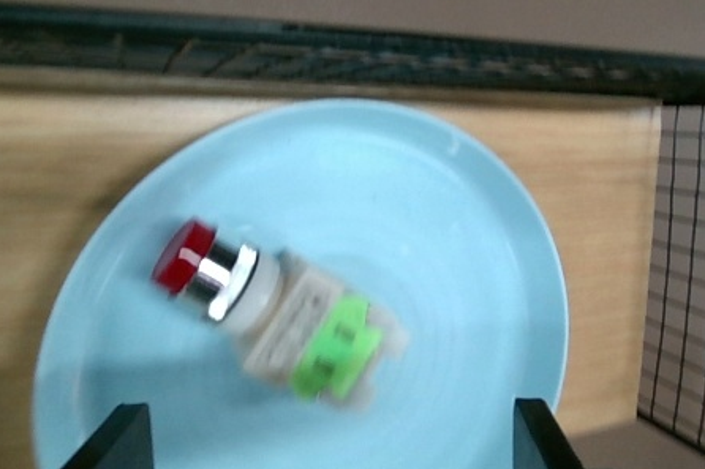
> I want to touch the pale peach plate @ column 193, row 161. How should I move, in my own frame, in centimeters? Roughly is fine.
not in the image
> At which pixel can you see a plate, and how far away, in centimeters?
column 473, row 226, 24 cm
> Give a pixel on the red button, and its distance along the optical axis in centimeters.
column 272, row 310, 20 cm
